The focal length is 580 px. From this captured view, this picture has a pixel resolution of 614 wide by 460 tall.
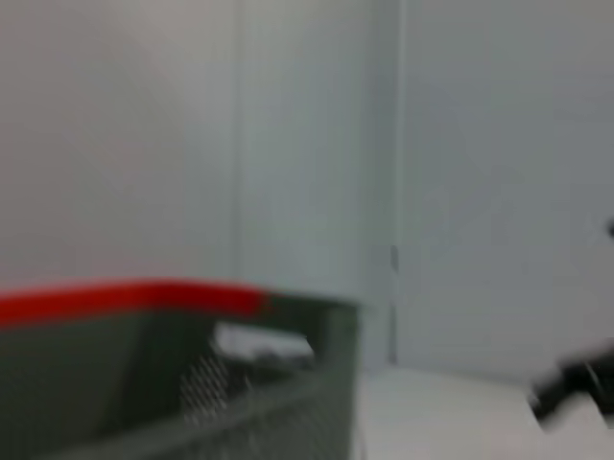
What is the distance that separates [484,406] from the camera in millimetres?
732

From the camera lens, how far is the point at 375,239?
3.026 ft

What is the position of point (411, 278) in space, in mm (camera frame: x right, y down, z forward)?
(180, 73, 956)

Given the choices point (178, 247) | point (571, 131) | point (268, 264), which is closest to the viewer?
point (178, 247)

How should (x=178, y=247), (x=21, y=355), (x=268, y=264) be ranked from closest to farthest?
(x=21, y=355) → (x=178, y=247) → (x=268, y=264)

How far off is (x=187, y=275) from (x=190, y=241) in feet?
0.12

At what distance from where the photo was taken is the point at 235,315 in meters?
0.50

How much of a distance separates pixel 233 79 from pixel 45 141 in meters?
0.23

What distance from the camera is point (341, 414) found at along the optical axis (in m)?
0.39

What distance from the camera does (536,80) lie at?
0.84m

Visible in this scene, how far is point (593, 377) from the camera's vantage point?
371mm

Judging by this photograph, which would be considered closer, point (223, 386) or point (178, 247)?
point (223, 386)

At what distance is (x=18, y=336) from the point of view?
1.513 feet

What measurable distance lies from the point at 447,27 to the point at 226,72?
434 millimetres

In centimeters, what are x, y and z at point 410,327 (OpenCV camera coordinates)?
(17.9, 15.4, 96.2)

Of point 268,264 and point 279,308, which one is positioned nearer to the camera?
point 279,308

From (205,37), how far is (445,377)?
57.3 centimetres

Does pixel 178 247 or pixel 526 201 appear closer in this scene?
pixel 178 247

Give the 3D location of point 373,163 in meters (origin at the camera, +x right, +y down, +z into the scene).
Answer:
(0.112, -0.109, 0.903)

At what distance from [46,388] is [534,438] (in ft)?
1.61

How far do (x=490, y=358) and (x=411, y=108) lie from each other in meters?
0.41

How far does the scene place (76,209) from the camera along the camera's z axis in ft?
1.65

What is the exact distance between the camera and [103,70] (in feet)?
1.68
